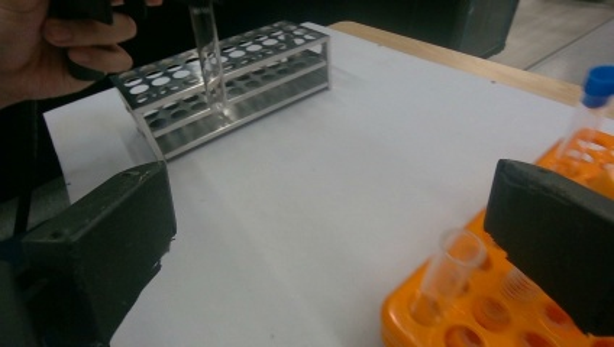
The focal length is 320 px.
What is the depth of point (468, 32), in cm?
156.4
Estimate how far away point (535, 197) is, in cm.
7.0
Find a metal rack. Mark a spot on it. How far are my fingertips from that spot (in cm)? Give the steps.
Where the fingertips would meet: at (331, 191), depth ≈ 11.2 cm
Metal rack: at (275, 58), depth ≈ 36.4 cm
Ahead = object depth - fingertip depth = 36.4 - 11.2 = 25.2 cm
Right of the fingertips ≈ -4.4 cm
Down from the fingertips ≈ -13.9 cm
Straight-line distance = √(ahead² + right² + down²) = √(25.2² + (-4.4)² + (-13.9)²) = 29.1 cm
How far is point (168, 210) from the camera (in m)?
0.083
